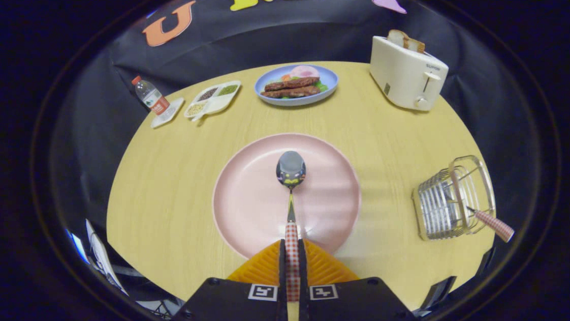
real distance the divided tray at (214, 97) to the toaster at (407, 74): 18.2 in
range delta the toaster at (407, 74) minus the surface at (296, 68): -7.6 in
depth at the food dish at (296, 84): 12.7 in
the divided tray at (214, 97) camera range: 15.3 in
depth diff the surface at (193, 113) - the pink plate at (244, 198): 5.7 in
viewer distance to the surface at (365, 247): 6.2 in
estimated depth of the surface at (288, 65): 15.5 in
